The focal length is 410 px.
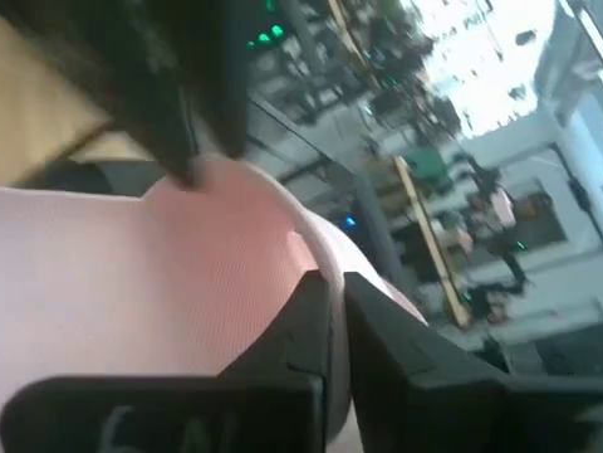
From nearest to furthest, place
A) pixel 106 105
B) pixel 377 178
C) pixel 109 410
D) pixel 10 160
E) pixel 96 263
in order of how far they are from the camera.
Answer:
pixel 109 410 → pixel 106 105 → pixel 96 263 → pixel 10 160 → pixel 377 178

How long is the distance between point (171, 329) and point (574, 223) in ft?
13.25

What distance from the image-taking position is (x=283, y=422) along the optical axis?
0.04 meters

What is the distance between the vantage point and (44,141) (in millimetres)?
324

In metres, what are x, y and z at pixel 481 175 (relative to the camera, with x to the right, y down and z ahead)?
(1.516, -0.429, 3.477)

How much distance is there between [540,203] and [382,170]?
1.43 metres

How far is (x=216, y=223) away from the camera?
0.13 meters

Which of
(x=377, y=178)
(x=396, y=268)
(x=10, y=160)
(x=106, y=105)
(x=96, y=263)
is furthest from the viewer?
(x=377, y=178)

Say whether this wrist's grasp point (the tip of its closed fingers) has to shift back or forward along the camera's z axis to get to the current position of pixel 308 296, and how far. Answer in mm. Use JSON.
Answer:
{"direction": "back", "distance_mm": 25}

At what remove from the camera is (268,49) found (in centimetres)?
348.9

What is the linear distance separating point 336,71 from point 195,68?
144.58 inches

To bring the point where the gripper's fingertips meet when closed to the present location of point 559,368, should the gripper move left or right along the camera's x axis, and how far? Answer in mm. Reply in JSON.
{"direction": "right", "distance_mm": 1737}

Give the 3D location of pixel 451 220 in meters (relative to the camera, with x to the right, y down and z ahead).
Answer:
(1.226, -0.047, 3.378)

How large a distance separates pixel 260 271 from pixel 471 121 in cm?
415.0

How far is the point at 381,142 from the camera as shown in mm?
4011

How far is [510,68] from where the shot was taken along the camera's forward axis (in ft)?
12.04

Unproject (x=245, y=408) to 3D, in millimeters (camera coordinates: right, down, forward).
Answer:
(-5, 15, 34)

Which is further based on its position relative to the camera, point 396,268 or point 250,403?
point 396,268

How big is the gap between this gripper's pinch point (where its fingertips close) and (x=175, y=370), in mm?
58

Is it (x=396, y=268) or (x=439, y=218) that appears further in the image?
(x=439, y=218)

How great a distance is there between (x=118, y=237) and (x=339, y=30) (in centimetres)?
364.4

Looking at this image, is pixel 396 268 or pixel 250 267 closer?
pixel 250 267

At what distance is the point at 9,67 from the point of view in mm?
319

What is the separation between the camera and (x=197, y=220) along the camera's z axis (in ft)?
0.45

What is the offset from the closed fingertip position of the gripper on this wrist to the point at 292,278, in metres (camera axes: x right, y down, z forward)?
(-0.009, -0.002, 0.013)

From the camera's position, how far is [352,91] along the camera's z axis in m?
3.72

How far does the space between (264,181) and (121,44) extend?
5.3cm
